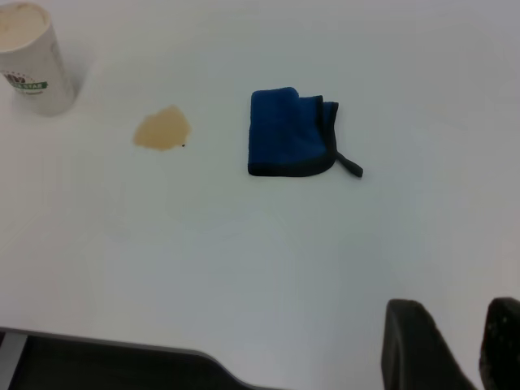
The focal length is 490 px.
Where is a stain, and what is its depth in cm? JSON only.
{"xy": [163, 130], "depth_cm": 61.4}
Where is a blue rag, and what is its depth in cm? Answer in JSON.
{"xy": [291, 130], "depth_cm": 59.2}
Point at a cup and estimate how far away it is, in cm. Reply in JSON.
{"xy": [31, 62], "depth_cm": 55.1}
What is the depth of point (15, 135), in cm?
61.7
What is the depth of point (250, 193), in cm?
56.0
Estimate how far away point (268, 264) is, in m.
0.512
